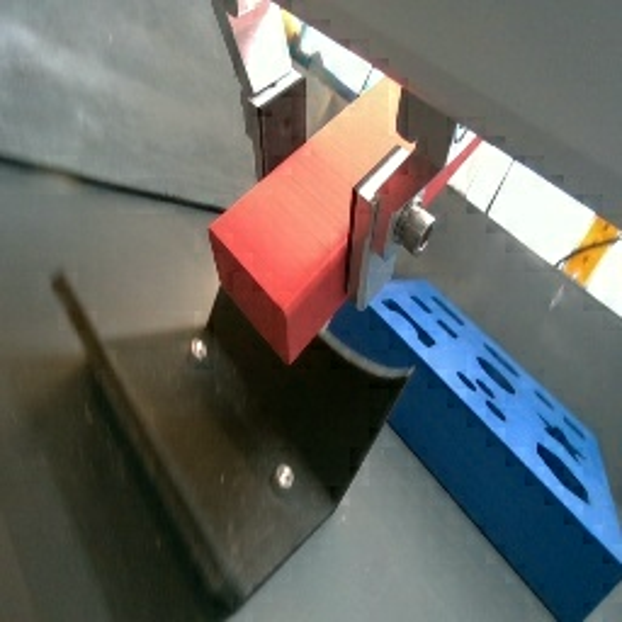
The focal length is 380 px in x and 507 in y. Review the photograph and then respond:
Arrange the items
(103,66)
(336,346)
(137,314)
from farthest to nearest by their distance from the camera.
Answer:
(103,66)
(137,314)
(336,346)

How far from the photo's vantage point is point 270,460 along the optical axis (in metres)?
0.197

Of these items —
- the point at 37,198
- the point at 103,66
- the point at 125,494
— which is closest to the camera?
the point at 125,494

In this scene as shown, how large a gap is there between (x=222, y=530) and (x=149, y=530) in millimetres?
28

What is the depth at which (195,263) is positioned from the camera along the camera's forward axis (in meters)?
0.318

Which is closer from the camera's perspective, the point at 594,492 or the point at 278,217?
the point at 278,217

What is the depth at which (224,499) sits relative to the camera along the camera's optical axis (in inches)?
6.53

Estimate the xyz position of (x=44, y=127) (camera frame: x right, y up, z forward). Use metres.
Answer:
(-0.195, 0.104, 0.283)

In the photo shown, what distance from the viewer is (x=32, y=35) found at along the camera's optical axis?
0.934ft

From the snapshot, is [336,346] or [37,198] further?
[37,198]

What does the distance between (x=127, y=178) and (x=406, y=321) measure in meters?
0.263

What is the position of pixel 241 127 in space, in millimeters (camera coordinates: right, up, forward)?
(-77, 170, 468)

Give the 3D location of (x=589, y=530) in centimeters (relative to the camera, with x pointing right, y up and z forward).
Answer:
(17.7, -10.3, 23.4)

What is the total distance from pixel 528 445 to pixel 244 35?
0.919 feet

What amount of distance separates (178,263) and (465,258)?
1.438 ft

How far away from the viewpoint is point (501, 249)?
0.552 metres

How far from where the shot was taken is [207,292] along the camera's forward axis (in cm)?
29.3

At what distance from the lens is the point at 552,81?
0.054 meters

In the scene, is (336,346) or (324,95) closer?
(336,346)

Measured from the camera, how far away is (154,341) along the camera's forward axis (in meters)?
0.211

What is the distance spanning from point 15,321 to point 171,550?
0.114 metres

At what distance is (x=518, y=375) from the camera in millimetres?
419

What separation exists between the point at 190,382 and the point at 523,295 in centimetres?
49.8
